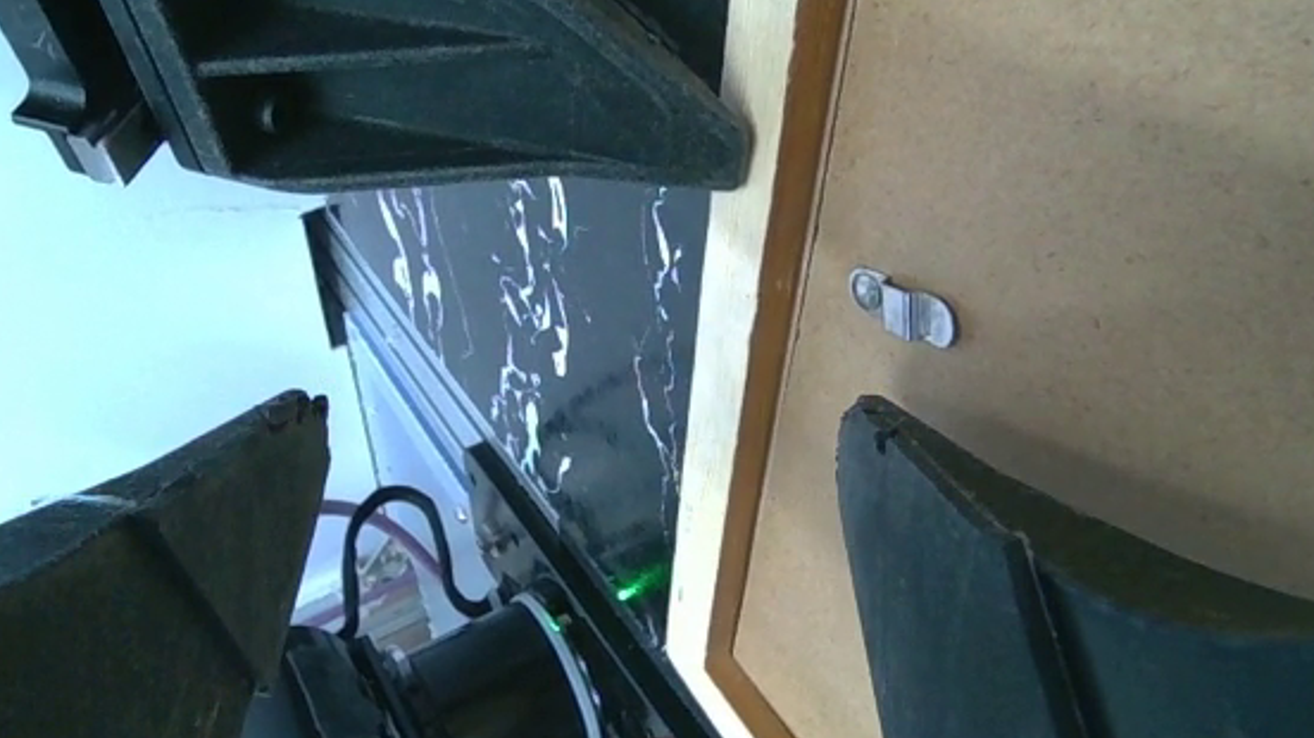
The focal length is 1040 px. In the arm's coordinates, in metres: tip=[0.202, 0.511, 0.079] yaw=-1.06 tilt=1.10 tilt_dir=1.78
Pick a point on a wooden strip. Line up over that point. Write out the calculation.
Wooden strip: pixel (777, 63)
Spot straight below the gripper: (824, 325)
Error right in the image ≈ -0.007 m
Error up in the image ≈ 0.044 m
Image right, in the arm's axes = (cos(yaw), sin(yaw)) = (cos(-1.06), sin(-1.06)) = (0.489, -0.872)
Image up, in the arm's axes = (-sin(yaw), cos(yaw)) = (0.872, 0.489)
Move = error right × image right + error up × image up = -0.007 × (0.489, -0.872) + 0.044 × (0.872, 0.489) = (0.035, 0.028) m
New position = tip + move = (0.202, 0.511) + (0.035, 0.028) = (0.237, 0.539) m
Length of the move = √(0.035² + 0.028²) = 0.045 m
Lined up before the move (within 0.02 m)? 0.045 ≥ 0.02, so no
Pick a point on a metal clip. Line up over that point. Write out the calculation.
Metal clip: pixel (917, 313)
Spot straight below the gripper: (824, 325)
Error right in the image ≈ 0.019 m
Error up in the image ≈ 0.015 m
Image right, in the arm's axes = (cos(yaw), sin(yaw)) = (cos(-1.06), sin(-1.06)) = (0.489, -0.872)
Image up, in the arm's axes = (-sin(yaw), cos(yaw)) = (0.872, 0.489)
Move = error right × image right + error up × image up = 0.019 × (0.489, -0.872) + 0.015 × (0.872, 0.489) = (0.022, -0.009) m
New position = tip + move = (0.202, 0.511) + (0.022, -0.009) = (0.224, 0.502) m
Length of the move = √(0.022² + (-0.009)²) = 0.024 m
Lined up before the move (within 0.02 m)? 0.024 ≥ 0.02, so no
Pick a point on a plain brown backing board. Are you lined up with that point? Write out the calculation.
Plain brown backing board: pixel (1231, 141)
Spot straight below the gripper: (824, 325)
Error right in the image ≈ 0.051 m
Error up in the image ≈ 0.055 m
Image right, in the arm's axes = (cos(yaw), sin(yaw)) = (cos(-1.06), sin(-1.06)) = (0.489, -0.872)
Image up, in the arm's axes = (-sin(yaw), cos(yaw)) = (0.872, 0.489)
Move = error right × image right + error up × image up = 0.051 × (0.489, -0.872) + 0.055 × (0.872, 0.489) = (0.073, -0.018) m
New position = tip + move = (0.202, 0.511) + (0.073, -0.018) = (0.275, 0.493) m
Length of the move = √(0.073² + (-0.018)²) = 0.075 m
Lined up (within 0.02 m)? 0.075 ≥ 0.02, so no
